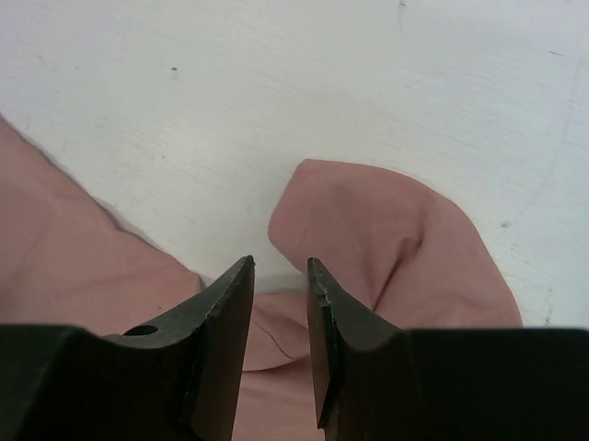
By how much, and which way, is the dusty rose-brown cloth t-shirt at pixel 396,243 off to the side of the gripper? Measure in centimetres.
7.5 cm right or so.
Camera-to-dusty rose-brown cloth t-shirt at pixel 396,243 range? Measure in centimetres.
About 24.5 cm from the camera.
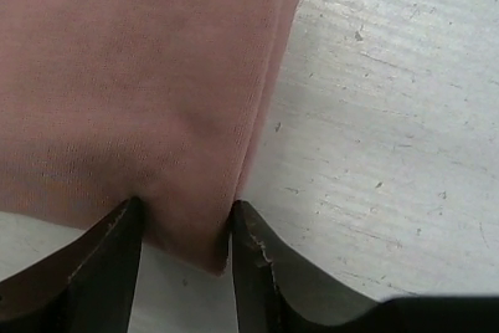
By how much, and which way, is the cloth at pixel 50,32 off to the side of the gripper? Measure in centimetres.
3.7 cm left or so.
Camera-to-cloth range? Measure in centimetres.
About 13.5 cm from the camera.
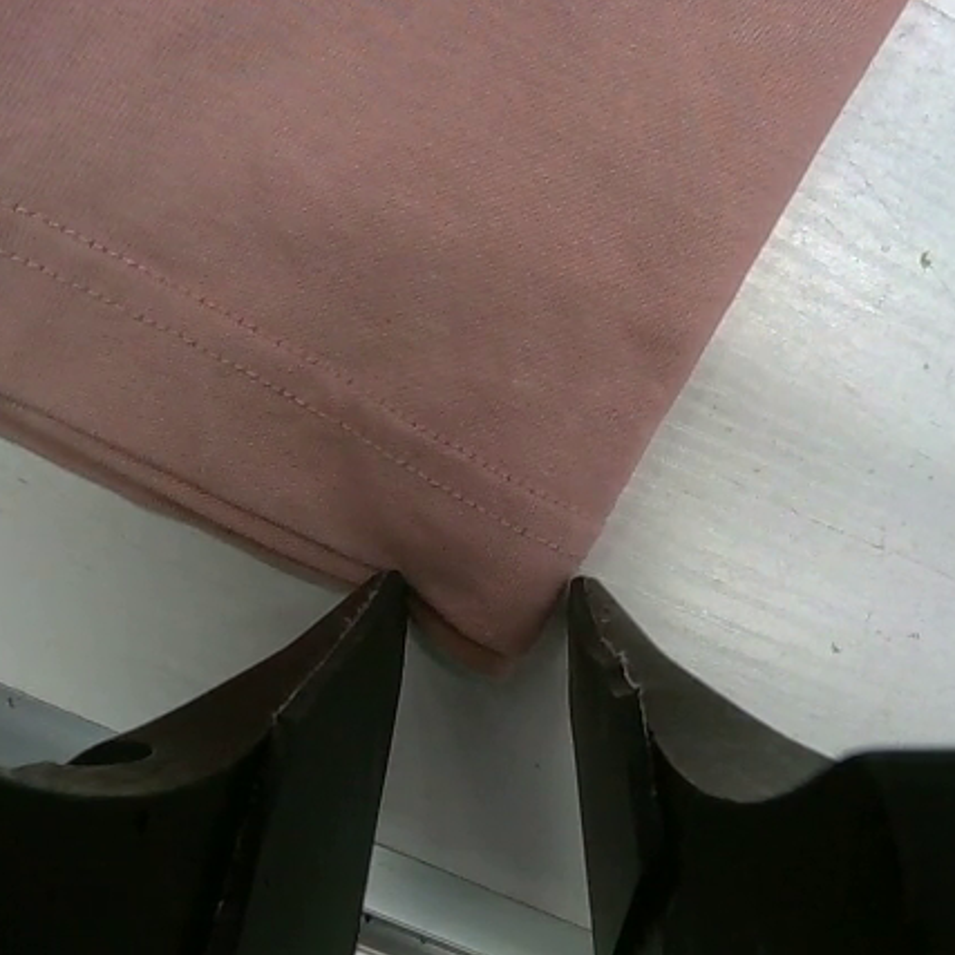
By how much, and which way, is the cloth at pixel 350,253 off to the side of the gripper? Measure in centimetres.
2.1 cm left or so.
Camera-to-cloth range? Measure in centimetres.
About 13.8 cm from the camera.
